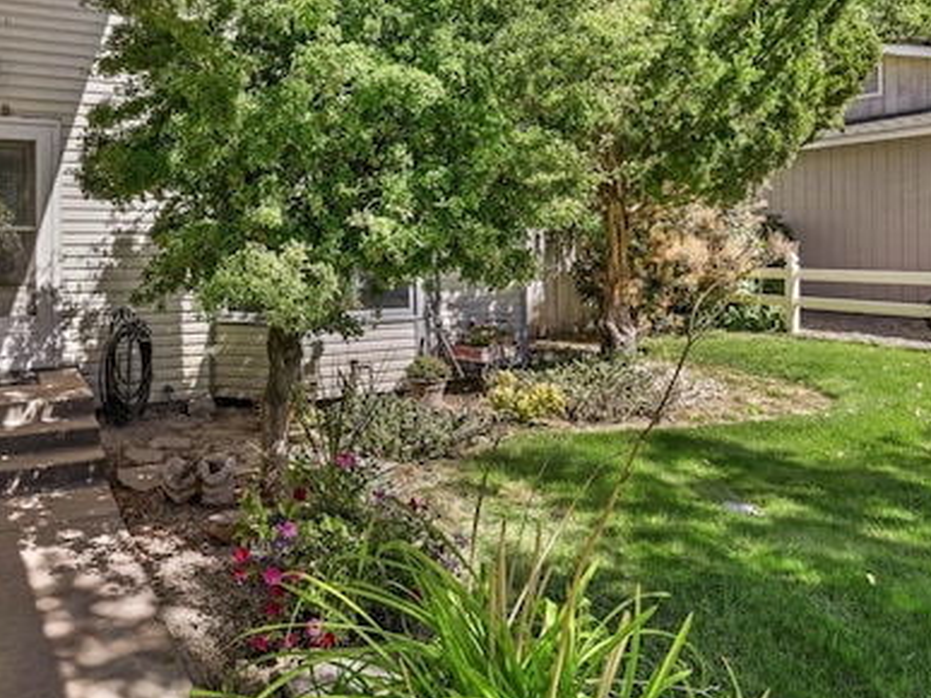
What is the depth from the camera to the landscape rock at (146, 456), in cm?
570.1
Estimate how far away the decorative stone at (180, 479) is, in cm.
483.6
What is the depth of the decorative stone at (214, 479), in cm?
475.8
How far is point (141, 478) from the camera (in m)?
5.145
